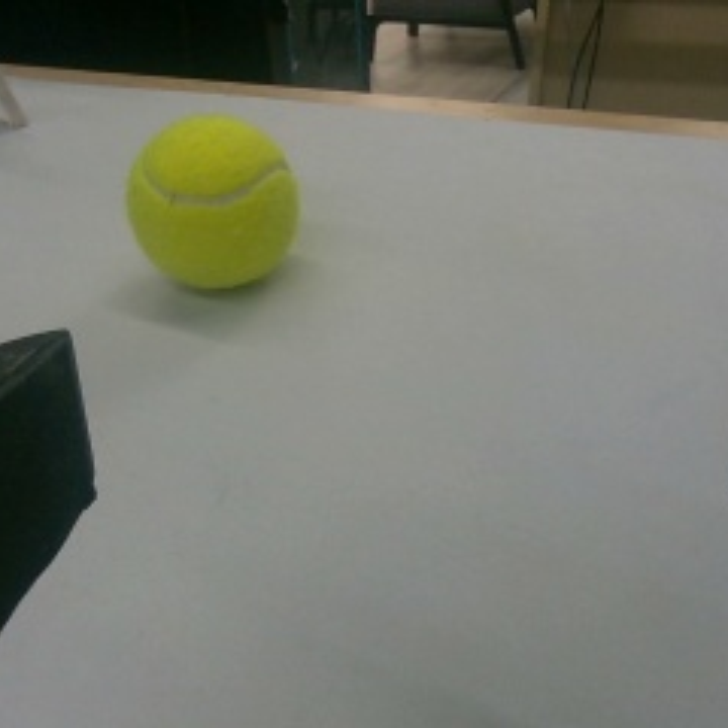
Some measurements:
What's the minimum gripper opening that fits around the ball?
2.5 in.
